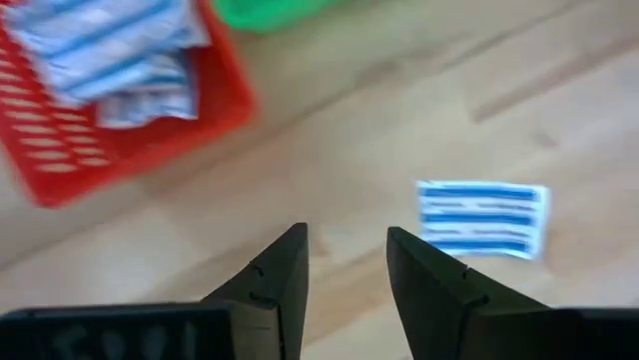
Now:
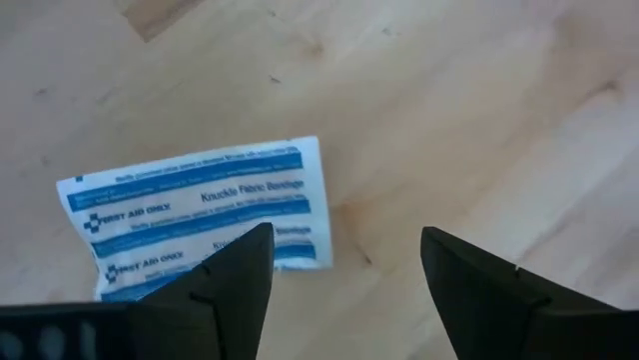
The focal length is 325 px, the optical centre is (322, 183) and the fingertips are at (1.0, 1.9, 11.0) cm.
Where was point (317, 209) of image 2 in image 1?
[537, 226]
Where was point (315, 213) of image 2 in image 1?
[535, 228]
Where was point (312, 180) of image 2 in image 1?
[541, 210]
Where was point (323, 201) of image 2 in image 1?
[542, 223]
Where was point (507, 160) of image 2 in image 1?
out of view
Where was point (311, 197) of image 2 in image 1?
[538, 219]
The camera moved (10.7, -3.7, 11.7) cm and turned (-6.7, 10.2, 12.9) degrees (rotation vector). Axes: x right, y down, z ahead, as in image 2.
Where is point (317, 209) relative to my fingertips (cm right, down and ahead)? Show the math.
Same point in image 1: (537, 226)
Lens distortion: small
With the camera's turn undone = (537, 226) rotated by (6.7, -10.2, -12.9) degrees = (462, 147)
Parallax in x = 462 - 317 = 145 px
Pixels from centre = 462 - 322 = 140 px
Depth = (focal length * move right - pixels from centre * move ahead) / parallax = (325 * 10.7 - 140 * 11.7) / 145 = (3477.5 - 1638) / 145 = 1839.5 / 145 = 12.7 cm
Right of the camera = (x - centre x) * depth / focal length = (317 - 322) * 12.7 / 325 = -0.2 cm
Down from the camera = (y - centre y) * depth / focal length = (209 - 183) * 12.7 / 325 = 1.0 cm
From the fingertips = (right, down, depth) - fingertips = (-0.2, 1.0, 12.7) - (1.0, 1.9, 11.0) = (-1.2, -0.9, 1.7) cm
Is that point where the fingertips would close? no
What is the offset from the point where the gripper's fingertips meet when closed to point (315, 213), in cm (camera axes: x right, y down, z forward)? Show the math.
Same point in image 1: (535, 228)
Lens distortion: small
With the camera's turn undone = (535, 228) rotated by (6.7, -10.2, -12.9) degrees = (460, 150)
Parallax in x = 460 - 315 = 145 px
Pixels from centre = 460 - 322 = 138 px
Depth = (focal length * move right - pixels from centre * move ahead) / parallax = (325 * 10.7 - 138 * 11.7) / 145 = (3477.5 - 1614.6) / 145 = 1862.9 / 145 = 12.8 cm
Right of the camera = (x - centre x) * depth / focal length = (315 - 322) * 12.8 / 325 = -0.3 cm
Down from the camera = (y - centre y) * depth / focal length = (213 - 183) * 12.8 / 325 = 1.2 cm
From the fingertips = (right, down, depth) - fingertips = (-0.3, 1.2, 12.8) - (1.0, 1.9, 11.0) = (-1.3, -0.7, 1.8) cm
Is that point where the fingertips would close? no
